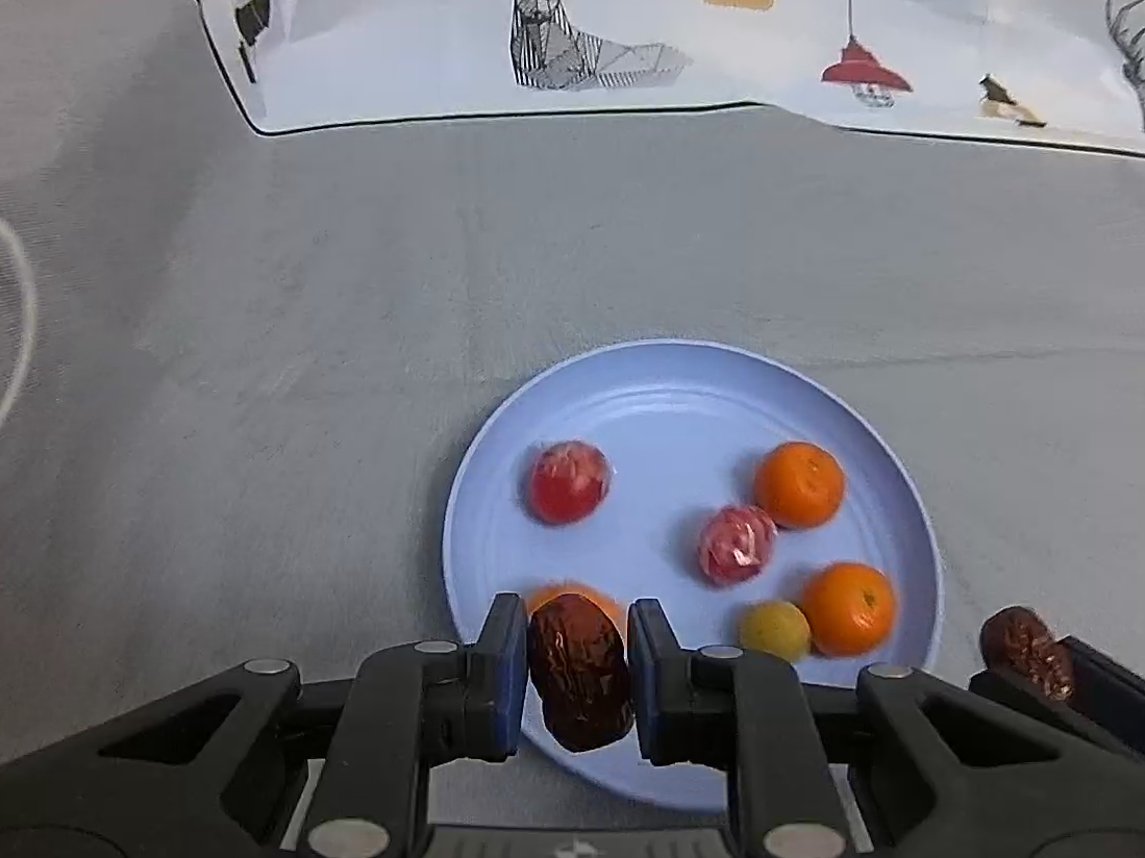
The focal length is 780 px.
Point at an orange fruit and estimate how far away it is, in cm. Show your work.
Position in the image: (798, 481)
Edge pixels: (799, 442), (799, 527)
Span in the image = 527 - 442 = 85 px
True span ~ 3.5 cm
Depth = focal length * true span / span in the image = 780 * 3.5 / 85 = 32.1 cm
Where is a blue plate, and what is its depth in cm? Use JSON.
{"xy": [682, 415], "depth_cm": 33.8}
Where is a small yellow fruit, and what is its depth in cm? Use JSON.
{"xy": [774, 627], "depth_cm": 27.7}
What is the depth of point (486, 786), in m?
0.250
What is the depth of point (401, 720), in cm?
8.2
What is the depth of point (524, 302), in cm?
37.6
